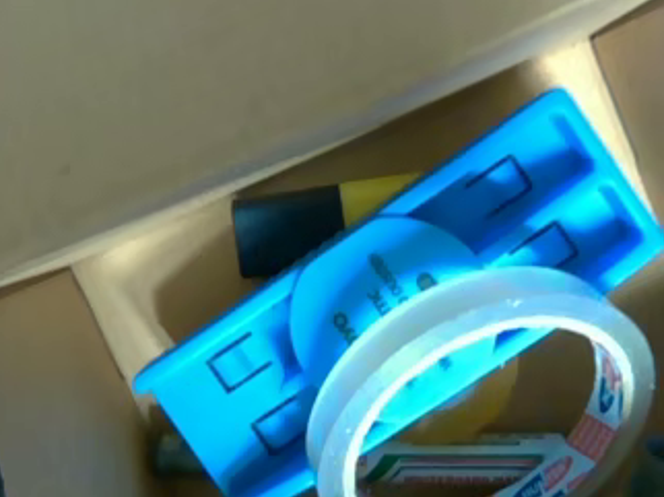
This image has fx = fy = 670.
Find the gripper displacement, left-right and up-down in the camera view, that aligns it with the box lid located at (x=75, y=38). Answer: I'd say 42 mm to the left and 50 mm up.
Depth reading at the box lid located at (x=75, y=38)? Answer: Depth: 123 mm.
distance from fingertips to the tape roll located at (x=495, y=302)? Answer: About 74 mm.
